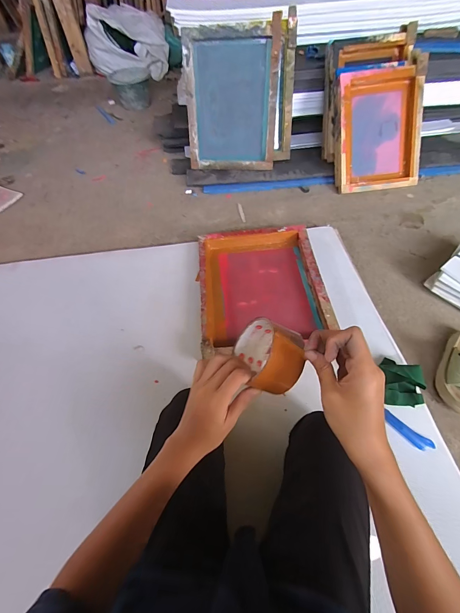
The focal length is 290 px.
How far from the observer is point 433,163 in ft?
4.00

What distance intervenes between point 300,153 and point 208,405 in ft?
4.63

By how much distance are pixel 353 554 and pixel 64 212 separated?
4.524 feet

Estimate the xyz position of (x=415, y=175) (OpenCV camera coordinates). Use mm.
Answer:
(743, -520, 1154)

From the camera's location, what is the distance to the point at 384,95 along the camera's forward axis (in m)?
1.10

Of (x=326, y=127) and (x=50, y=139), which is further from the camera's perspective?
(x=50, y=139)

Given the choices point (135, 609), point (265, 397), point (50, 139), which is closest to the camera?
point (135, 609)

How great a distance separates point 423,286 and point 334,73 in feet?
2.95

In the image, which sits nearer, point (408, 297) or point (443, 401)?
point (443, 401)

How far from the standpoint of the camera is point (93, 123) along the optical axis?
158.4 cm

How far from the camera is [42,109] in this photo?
169.4 centimetres

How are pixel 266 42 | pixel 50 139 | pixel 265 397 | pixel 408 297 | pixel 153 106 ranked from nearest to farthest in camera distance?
1. pixel 265 397
2. pixel 408 297
3. pixel 266 42
4. pixel 50 139
5. pixel 153 106

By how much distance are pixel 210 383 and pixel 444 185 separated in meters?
1.37

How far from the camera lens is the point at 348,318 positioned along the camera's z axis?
2.647 ft

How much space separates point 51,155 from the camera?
1.45m

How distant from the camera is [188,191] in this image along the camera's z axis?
4.072 ft

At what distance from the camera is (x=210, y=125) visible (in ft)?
3.98

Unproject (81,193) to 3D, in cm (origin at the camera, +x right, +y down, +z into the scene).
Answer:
(-64.4, -48.9, 125.0)

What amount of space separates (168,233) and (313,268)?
56.3 centimetres

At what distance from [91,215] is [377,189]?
3.829 ft

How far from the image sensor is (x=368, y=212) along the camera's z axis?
111.2cm

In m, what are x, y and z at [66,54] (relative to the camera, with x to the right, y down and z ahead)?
(-1.151, -1.766, 2.039)

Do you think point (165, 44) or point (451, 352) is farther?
point (165, 44)
